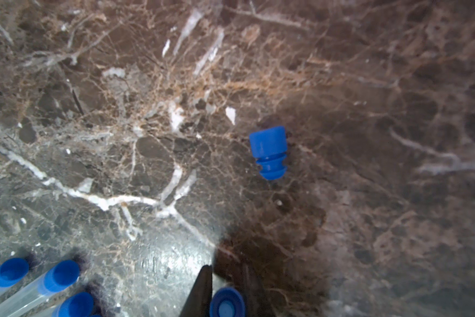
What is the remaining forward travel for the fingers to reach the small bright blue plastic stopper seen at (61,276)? 1.1 cm
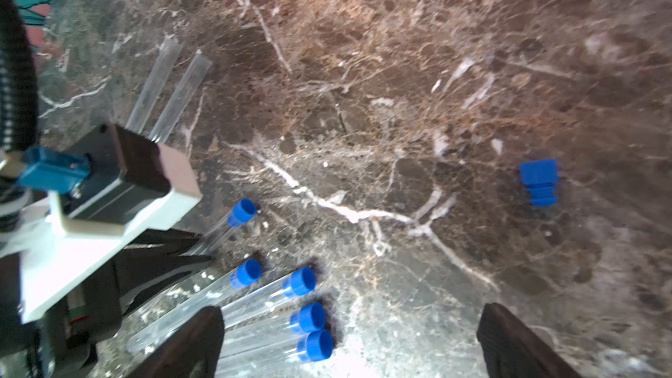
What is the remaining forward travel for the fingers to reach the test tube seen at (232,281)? 8.4 cm
